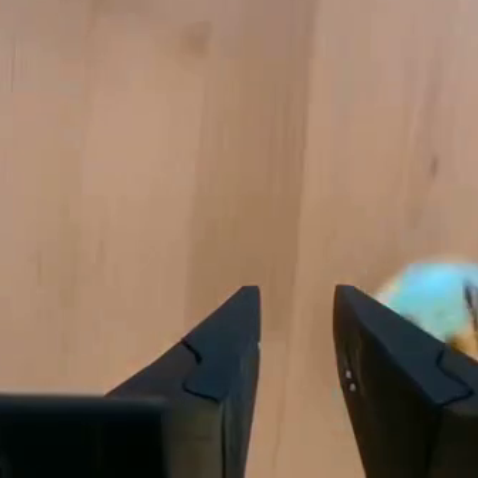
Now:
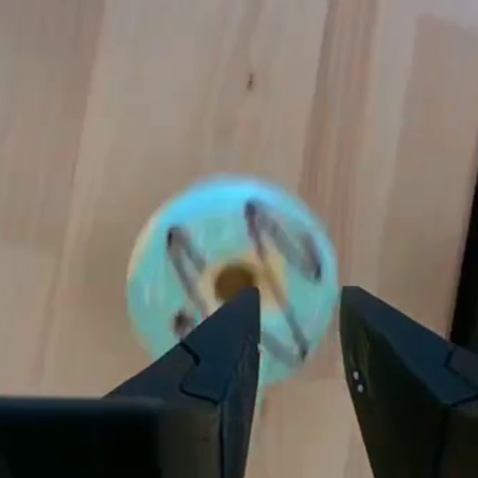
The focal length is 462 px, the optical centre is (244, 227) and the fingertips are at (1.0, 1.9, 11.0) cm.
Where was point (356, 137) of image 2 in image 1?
out of view
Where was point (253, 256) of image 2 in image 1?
[471, 331]
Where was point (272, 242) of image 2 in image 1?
out of view
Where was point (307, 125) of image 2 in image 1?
out of view
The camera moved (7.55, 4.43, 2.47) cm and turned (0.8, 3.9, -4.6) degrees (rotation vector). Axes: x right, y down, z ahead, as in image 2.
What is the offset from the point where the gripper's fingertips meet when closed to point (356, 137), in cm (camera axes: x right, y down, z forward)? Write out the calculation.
Match in image 1: out of view, so can't triangulate
Depth ≈ 21.9 cm
Right of the camera = (x − centre x) × depth ÷ focal length = (356 − 244) × 21.9 ÷ 462 = 5.3 cm
Down from the camera = (y − centre y) × depth ÷ focal length = (137 − 227) × 21.9 ÷ 462 = -4.3 cm
From the fingertips = (right, down, depth) − fingertips = (5.3, -4.3, 21.9) − (1.0, 1.9, 11.0) = (4.3, -6.2, 10.9) cm
Between the fingers? no
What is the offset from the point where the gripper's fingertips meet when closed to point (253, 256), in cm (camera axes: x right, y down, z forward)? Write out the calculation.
Match in image 1: (471, 331)
Lens distortion: small
Without the rotation = (471, 331) rotated by (-0.8, -3.9, 4.6) degrees = (425, 351)
Parallax in x = 425 − 253 = 172 px
Pixels from centre = 425 − 244 = 181 px
Depth = (focal length × move right − pixels from centre × move ahead) ÷ parallax = (462 × 7.55 − 181 × 2.47) ÷ 172 = (3488.1 − 447.07) ÷ 172 = 3041.03 ÷ 172 = 17.7 cm
Right of the camera = (x − centre x) × depth ÷ focal length = (253 − 244) × 17.7 ÷ 462 = 0.3 cm
Down from the camera = (y − centre y) × depth ÷ focal length = (256 − 227) × 17.7 ÷ 462 = 1.1 cm
From the fingertips = (right, down, depth) − fingertips = (0.3, 1.1, 17.7) − (1.0, 1.9, 11.0) = (-0.7, -0.8, 6.7) cm
Between the fingers? no
